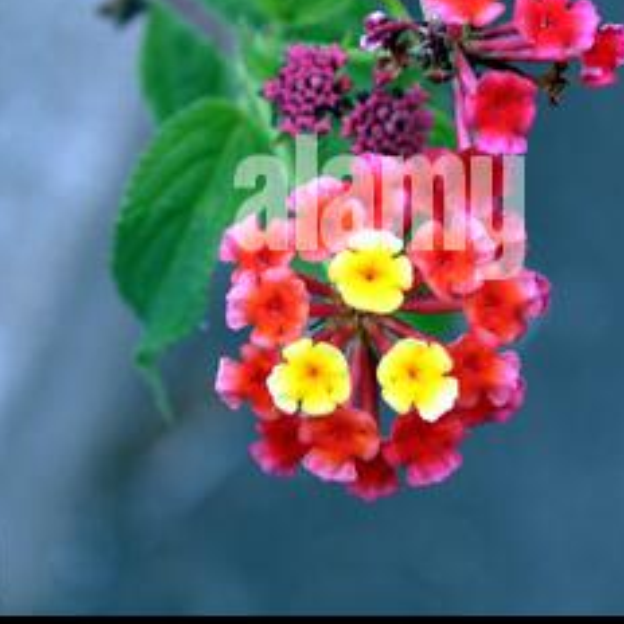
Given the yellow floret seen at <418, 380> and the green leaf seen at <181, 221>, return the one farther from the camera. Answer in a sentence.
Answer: Depth comparison of the yellow floret seen at <418, 380> and the green leaf seen at <181, 221>: the farther is the green leaf.
